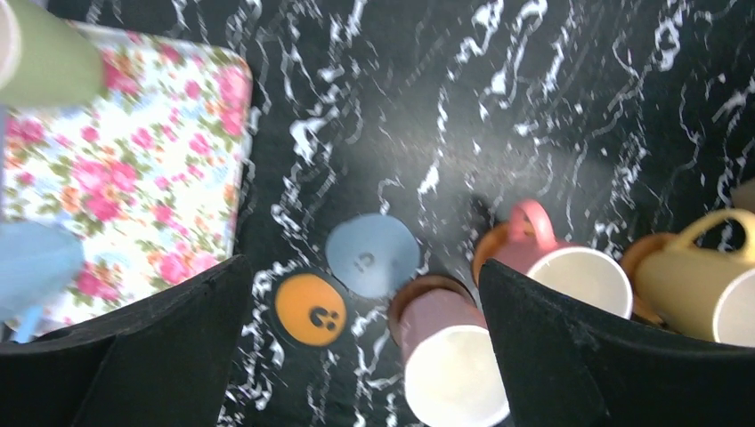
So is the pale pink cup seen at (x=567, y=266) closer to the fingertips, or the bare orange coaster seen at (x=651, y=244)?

The pale pink cup

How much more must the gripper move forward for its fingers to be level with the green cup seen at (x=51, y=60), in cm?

Approx. 19.0 cm

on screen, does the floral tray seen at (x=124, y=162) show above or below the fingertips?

Above

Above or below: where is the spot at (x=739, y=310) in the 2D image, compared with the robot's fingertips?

Below

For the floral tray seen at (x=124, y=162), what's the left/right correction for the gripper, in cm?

Left 23.1 cm

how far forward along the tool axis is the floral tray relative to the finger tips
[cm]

Approx. 18.9 cm

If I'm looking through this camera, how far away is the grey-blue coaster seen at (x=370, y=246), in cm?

Approx. 37.8 cm

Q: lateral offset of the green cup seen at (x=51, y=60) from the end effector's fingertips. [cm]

Left 23.6 cm

